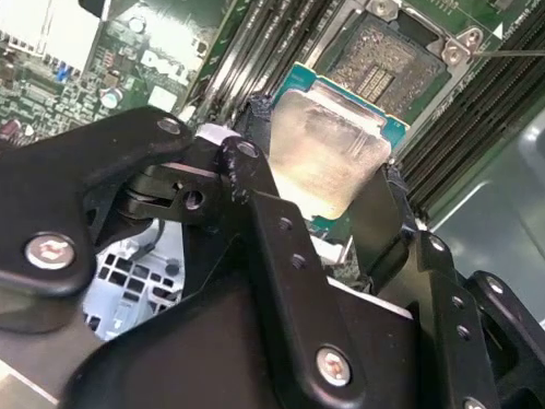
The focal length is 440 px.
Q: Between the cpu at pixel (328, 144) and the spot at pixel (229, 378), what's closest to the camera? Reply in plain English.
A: In this photo, of the cpu at pixel (328, 144) and the spot at pixel (229, 378), the one closer to the camera is the spot at pixel (229, 378).
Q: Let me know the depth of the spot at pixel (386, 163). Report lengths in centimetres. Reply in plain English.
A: By my estimate, the spot at pixel (386, 163) is 14.9 cm from the camera.
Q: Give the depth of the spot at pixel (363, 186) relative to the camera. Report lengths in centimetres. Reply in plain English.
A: The distance from the camera to the spot at pixel (363, 186) is 15.2 cm.
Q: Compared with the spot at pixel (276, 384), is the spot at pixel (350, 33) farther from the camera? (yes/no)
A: yes
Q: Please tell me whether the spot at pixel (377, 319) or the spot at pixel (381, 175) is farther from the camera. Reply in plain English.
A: Between the spot at pixel (377, 319) and the spot at pixel (381, 175), the greater distance from the camera belongs to the spot at pixel (381, 175).
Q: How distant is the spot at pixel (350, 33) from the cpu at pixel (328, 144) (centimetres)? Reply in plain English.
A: The vector from the cpu at pixel (328, 144) to the spot at pixel (350, 33) has a length of 9.8 cm.
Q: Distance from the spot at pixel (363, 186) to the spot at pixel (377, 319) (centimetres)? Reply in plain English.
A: The actual distance between the spot at pixel (377, 319) and the spot at pixel (363, 186) is close to 7.2 cm.
